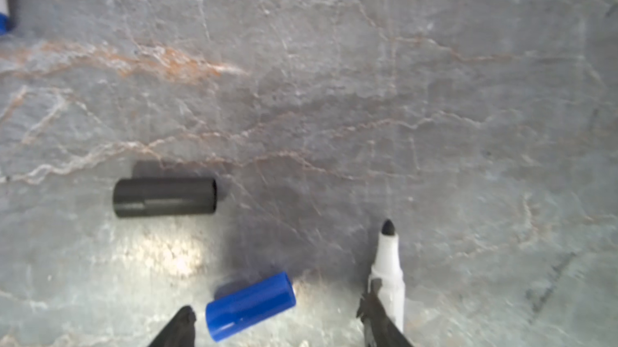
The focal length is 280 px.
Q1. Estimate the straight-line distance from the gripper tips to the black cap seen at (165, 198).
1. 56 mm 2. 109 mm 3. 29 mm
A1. 1. 56 mm

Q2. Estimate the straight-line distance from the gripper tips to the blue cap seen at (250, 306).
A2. 16 mm

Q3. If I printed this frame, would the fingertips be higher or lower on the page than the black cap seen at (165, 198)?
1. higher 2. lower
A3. 2. lower

